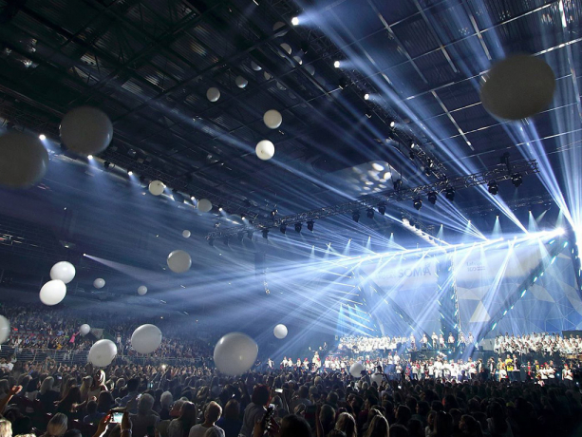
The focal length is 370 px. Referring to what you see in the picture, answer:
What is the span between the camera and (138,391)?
663 cm

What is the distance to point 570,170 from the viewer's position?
12.4 metres

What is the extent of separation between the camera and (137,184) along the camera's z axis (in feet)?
52.7

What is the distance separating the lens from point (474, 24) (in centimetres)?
740

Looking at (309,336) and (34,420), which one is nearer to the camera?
(34,420)

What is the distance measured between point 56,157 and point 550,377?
18829mm

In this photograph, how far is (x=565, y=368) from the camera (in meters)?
13.1

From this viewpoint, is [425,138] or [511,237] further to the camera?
[511,237]

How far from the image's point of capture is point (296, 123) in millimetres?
10629

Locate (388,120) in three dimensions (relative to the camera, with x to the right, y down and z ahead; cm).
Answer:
(255, -257, 952)

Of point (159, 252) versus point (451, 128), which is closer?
point (451, 128)

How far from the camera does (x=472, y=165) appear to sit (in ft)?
43.2

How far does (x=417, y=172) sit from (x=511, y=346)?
9.15m

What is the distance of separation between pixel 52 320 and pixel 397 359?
16.1 meters

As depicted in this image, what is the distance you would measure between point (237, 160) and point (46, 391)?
8324 millimetres

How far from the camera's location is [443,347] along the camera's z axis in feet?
62.3

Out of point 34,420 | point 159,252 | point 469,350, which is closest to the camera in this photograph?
point 34,420

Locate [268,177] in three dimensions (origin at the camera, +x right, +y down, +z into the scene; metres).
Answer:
(-0.84, -1.57, 13.99)

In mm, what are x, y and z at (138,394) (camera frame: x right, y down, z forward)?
(-2552, 2934, 6484)

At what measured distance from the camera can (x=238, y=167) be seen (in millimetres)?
13431

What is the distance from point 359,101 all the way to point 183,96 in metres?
4.57

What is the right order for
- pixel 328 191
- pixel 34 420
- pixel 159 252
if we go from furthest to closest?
pixel 159 252 → pixel 328 191 → pixel 34 420

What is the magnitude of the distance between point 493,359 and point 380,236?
297 inches
